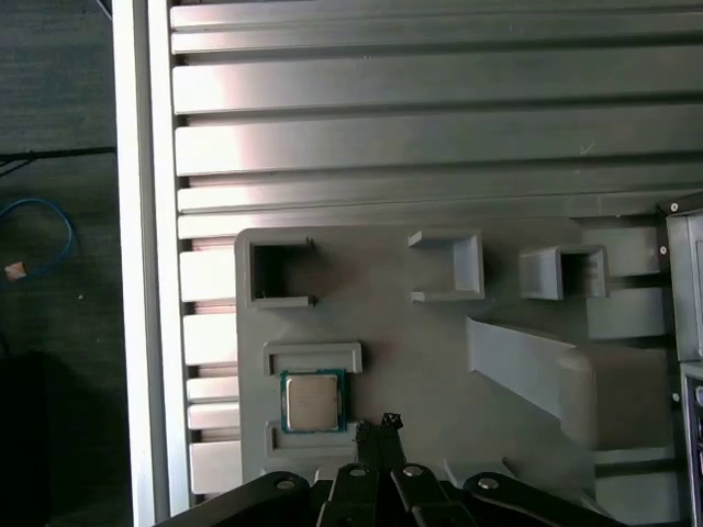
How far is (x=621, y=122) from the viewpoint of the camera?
284 mm

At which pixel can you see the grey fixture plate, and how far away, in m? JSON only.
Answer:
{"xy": [419, 351], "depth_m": 0.269}

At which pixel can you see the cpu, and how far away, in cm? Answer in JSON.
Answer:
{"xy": [313, 402], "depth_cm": 25.3}

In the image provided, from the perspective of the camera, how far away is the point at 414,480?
10.4cm

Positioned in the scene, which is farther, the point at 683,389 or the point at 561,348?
the point at 683,389

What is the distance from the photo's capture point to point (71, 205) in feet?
3.73

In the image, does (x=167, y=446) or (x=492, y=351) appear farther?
(x=167, y=446)

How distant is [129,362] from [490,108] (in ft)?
0.93

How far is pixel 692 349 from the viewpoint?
26.7 cm

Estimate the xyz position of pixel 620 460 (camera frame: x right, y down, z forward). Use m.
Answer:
(0.174, 0.123, 0.277)

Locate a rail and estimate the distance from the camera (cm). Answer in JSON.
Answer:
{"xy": [144, 276], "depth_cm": 27.4}

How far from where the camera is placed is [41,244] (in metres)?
1.13

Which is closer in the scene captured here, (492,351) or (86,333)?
(492,351)

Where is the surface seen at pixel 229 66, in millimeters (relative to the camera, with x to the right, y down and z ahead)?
(-78, -132, 280)

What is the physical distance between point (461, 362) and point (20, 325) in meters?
1.26

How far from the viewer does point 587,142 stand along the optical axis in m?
0.28

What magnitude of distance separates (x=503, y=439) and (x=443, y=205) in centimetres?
15.2

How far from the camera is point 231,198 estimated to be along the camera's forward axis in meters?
0.28

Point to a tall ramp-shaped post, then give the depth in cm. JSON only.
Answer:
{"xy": [528, 367], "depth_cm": 18.8}

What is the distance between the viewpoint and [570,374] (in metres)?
0.14

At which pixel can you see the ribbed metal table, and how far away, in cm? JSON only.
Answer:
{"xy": [439, 143], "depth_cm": 28.1}

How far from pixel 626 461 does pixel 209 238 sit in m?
0.30
